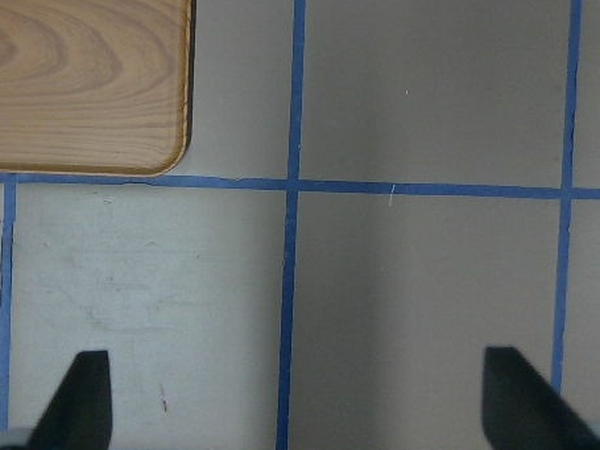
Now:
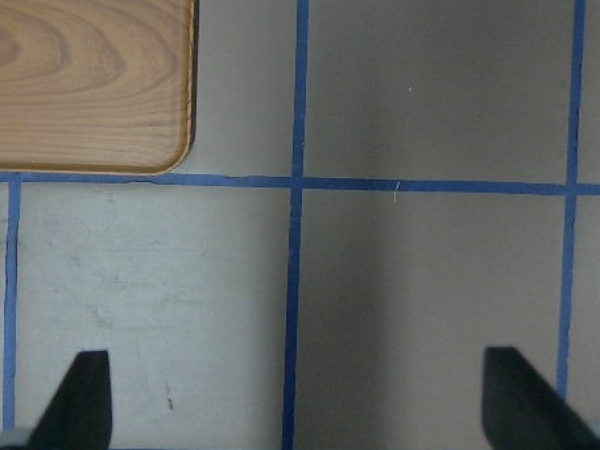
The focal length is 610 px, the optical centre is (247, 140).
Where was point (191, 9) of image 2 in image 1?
[188, 11]
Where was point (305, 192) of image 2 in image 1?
[301, 194]
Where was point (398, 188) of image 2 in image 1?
[395, 191]
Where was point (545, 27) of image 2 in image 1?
[541, 31]
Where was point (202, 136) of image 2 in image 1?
[198, 138]
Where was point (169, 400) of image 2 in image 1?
[164, 402]
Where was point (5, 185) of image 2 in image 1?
[1, 186]
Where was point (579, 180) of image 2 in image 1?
[574, 184]
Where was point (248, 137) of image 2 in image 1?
[244, 139]
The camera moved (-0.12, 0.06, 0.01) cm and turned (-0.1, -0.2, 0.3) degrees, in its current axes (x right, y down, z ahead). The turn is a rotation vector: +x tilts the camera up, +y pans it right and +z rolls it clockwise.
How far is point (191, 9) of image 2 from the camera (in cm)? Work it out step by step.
In image 1: (188, 11)
Lens distortion: small
Without the rotation = (188, 11) rotated by (0.1, 0.2, -0.3) degrees = (189, 10)
Disparity in x = 189 - 191 = -2 px, too small to triangulate
Depth ≈ 52.2 cm
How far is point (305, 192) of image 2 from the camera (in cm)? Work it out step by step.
In image 1: (301, 194)
Lens distortion: small
Without the rotation = (301, 194) rotated by (0.1, 0.2, -0.3) degrees = (303, 193)
Disparity in x = 303 - 305 = -2 px, too small to triangulate
Depth ≈ 53.2 cm
